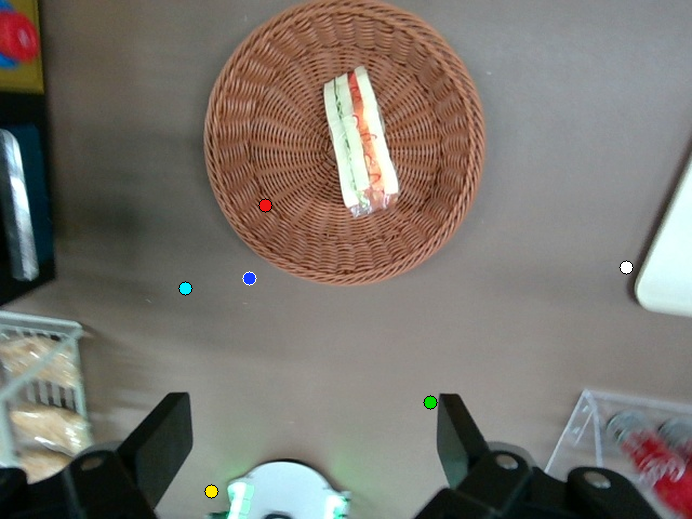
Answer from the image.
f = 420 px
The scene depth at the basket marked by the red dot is 50.7 centimetres.
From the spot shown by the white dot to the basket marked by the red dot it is 46.0 centimetres.
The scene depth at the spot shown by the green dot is 62.4 centimetres.
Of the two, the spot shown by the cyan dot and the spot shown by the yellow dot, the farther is the spot shown by the yellow dot.
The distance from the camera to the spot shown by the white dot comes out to 52.9 centimetres.
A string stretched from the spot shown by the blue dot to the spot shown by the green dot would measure 32.3 centimetres.
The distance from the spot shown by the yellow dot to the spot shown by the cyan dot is 38.7 centimetres.
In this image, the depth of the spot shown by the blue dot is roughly 56.0 centimetres.
